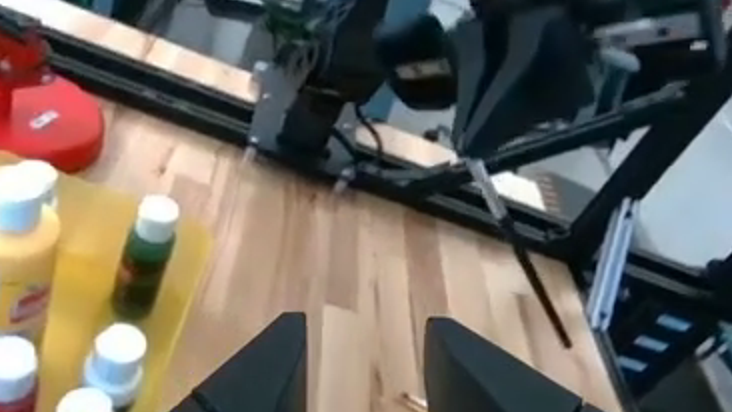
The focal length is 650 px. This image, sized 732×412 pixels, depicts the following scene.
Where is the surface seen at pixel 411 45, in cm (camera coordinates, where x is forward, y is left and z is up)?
(40.3, -2.6, 9.7)

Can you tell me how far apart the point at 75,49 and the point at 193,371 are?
0.432 m

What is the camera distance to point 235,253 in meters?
0.588

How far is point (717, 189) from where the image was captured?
12.302ft

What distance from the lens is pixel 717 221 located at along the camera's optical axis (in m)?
3.398

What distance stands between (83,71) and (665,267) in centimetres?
76.1

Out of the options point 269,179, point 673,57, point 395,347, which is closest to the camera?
point 673,57

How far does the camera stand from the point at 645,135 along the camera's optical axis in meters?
0.738

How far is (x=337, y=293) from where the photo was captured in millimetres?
607

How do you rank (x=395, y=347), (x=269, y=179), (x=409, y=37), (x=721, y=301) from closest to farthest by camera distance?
(x=409, y=37) < (x=395, y=347) < (x=269, y=179) < (x=721, y=301)

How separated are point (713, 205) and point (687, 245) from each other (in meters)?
0.627

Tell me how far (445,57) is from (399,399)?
0.949ft

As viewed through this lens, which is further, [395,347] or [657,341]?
[657,341]

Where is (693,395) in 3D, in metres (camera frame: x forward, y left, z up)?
(2.315, -1.133, -0.661)

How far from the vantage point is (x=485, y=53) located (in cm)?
35.4

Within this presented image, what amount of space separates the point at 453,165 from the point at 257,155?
226 millimetres

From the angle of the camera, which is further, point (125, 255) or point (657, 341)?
point (657, 341)

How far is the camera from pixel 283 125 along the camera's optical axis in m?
0.727

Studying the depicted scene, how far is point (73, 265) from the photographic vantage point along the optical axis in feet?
1.624

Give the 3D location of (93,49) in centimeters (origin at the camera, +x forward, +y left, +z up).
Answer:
(72.2, 31.2, 17.9)

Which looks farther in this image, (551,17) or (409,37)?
(409,37)

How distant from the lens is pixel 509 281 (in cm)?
74.7

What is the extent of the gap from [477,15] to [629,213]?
477mm
